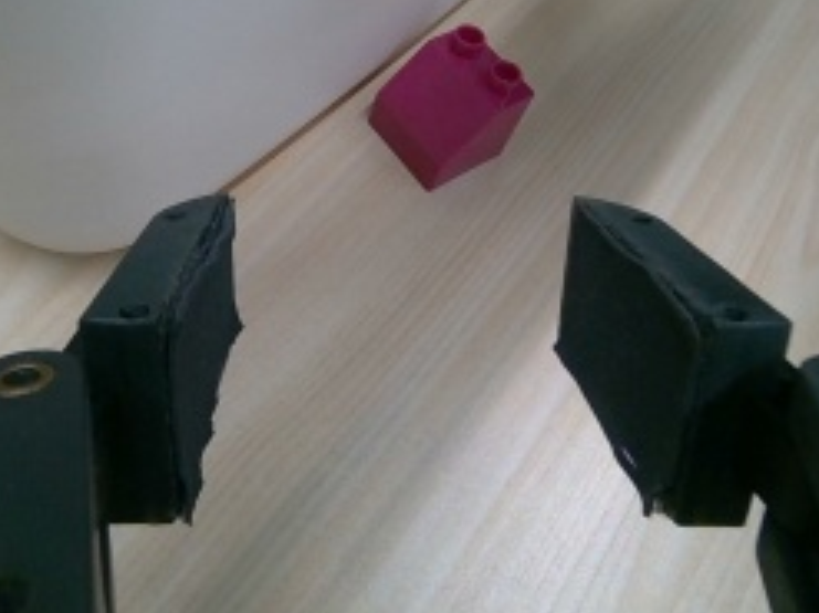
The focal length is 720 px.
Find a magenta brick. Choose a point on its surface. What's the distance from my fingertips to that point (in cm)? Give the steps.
Where the fingertips would meet: pixel (402, 267), depth ~ 11.4 cm
Magenta brick: pixel (452, 107), depth ~ 20.7 cm
Forward = object depth - fingertip depth = 20.7 - 11.4 = 9.3 cm
Right of the fingertips ~ 2.2 cm
Down from the fingertips ~ -4.0 cm
Total distance = sqrt(forward**2 + right**2 + down**2) = sqrt(9.3**2 + 2.2**2 + (-4.0)**2) = 10.4 cm
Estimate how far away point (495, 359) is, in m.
0.19
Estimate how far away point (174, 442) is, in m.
0.08
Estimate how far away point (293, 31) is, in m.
0.17
